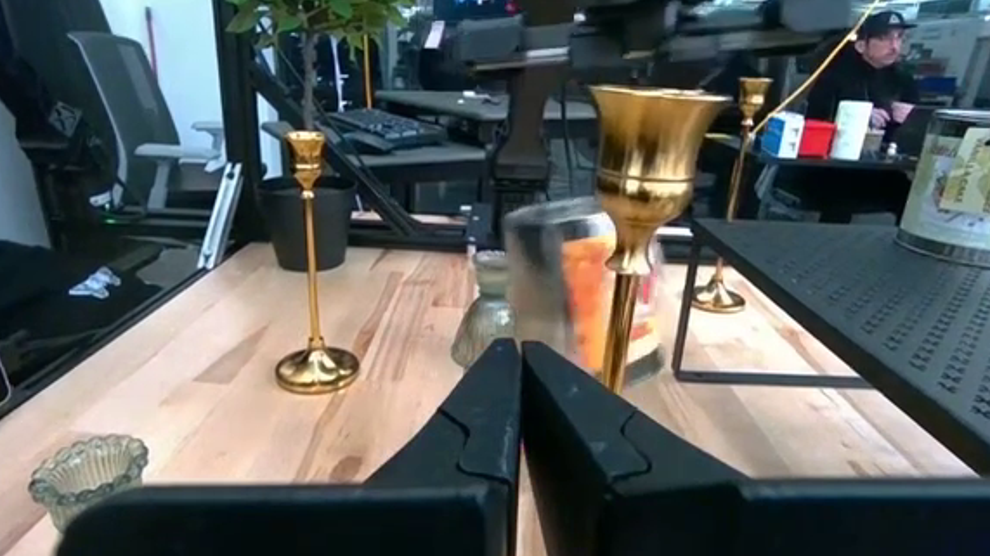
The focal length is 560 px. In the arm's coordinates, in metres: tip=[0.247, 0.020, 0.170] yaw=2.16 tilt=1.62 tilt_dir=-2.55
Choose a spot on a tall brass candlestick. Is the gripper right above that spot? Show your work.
Tall brass candlestick: at (318, 369)
Going straight down, the gripper lands: below the picture
Offset right in the picture ~ -0.133 m
Offset up in the picture ~ 0.304 m
Picture right, in the arm's axes = (cos(yaw), sin(yaw)) = (cos(2.16), sin(2.16)) = (-0.556, 0.831)
Picture up, in the arm's axes = (-sin(yaw), cos(yaw)) = (-0.831, -0.556)
Move = offset right * picture right + offset up * picture up = -0.133 * (-0.556, 0.831) + 0.304 * (-0.831, -0.556) = (-0.179, -0.280) m
Target = tip + move = (0.247, 0.020) + (-0.179, -0.280) = (0.068, -0.260) m
Length of the move = sqrt((-0.179)**2 + (-0.280)**2) = 0.332 m
Lined up (within 0.02 m)? 0.332 >= 0.02, so no
